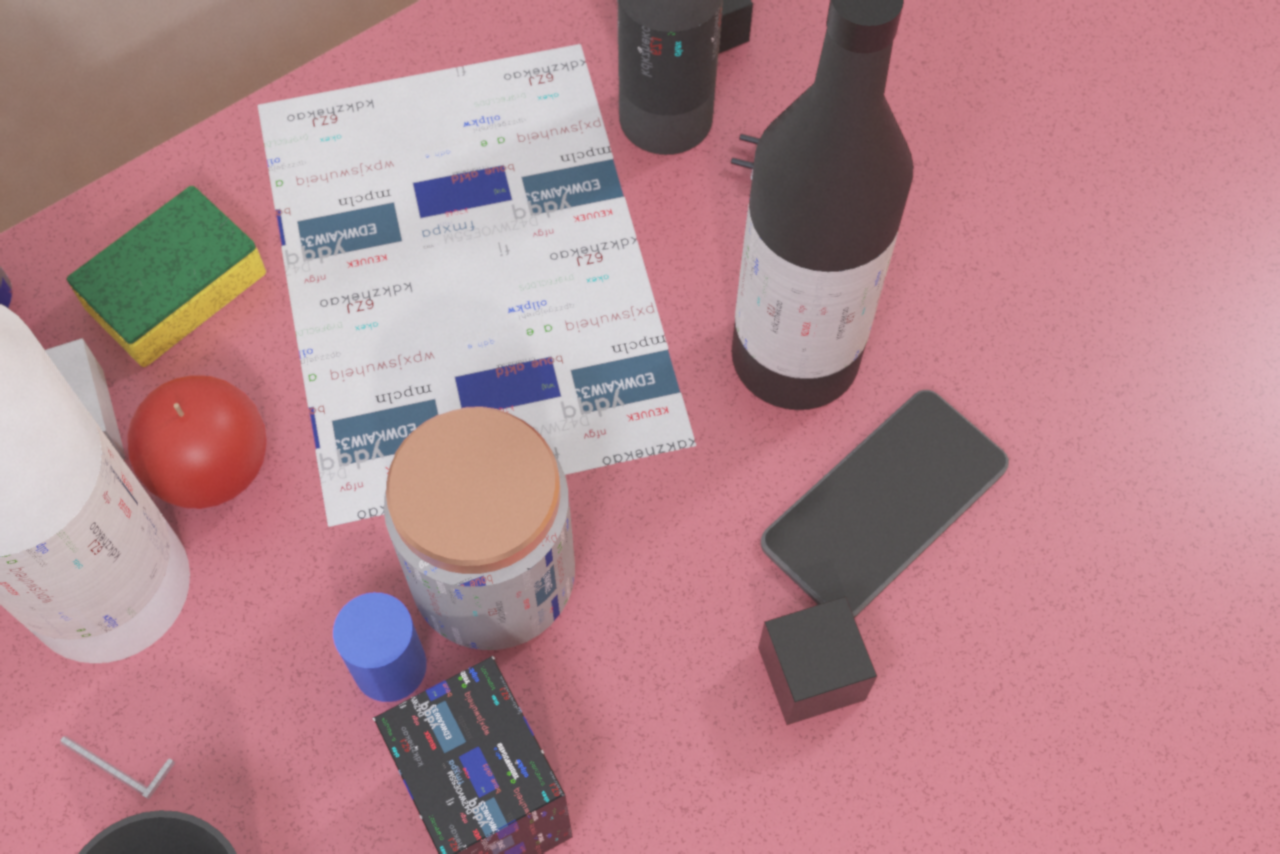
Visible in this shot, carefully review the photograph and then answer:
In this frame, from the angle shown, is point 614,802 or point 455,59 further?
point 455,59

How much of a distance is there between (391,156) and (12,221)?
0.575 meters

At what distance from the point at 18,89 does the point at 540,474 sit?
2.510 feet

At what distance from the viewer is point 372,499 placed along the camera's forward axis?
852 mm

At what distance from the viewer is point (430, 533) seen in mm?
711

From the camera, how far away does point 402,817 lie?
77.5cm

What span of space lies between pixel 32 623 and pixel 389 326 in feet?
0.859

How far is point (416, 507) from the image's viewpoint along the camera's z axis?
2.351 ft

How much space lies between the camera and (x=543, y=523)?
0.714 metres

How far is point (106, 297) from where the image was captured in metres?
0.869

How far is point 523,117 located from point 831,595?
1.206 feet

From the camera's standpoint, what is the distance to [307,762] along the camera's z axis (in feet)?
2.583

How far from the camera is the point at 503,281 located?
3.000 feet

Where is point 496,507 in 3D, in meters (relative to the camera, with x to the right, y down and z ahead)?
(-0.067, 0.038, 0.717)

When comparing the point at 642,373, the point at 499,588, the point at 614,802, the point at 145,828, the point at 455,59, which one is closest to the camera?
the point at 145,828

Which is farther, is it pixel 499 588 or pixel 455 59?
pixel 455 59

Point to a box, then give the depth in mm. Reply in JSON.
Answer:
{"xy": [476, 767], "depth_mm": 688}

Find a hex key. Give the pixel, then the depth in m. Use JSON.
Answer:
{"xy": [118, 772], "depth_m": 0.781}

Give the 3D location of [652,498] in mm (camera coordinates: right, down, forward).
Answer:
(7, 40, 853)
